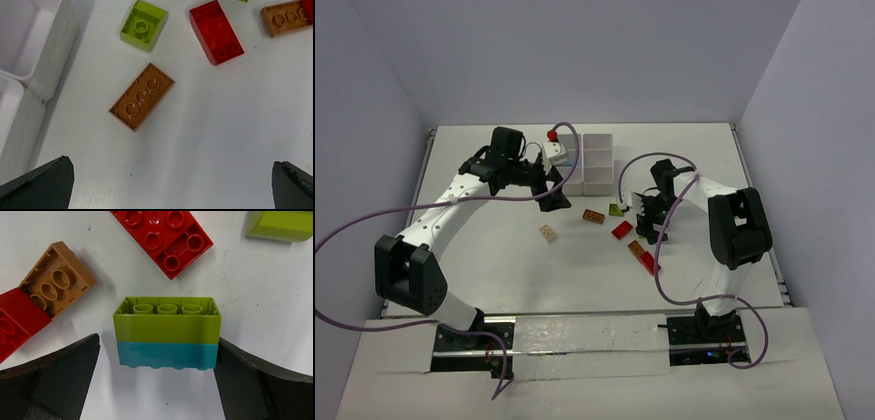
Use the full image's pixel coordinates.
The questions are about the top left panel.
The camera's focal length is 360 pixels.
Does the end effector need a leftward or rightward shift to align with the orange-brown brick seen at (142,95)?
left
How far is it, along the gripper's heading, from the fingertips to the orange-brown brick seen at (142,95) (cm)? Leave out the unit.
16.5
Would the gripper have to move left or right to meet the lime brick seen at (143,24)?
left
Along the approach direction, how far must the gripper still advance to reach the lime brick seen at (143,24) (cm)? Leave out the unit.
22.2
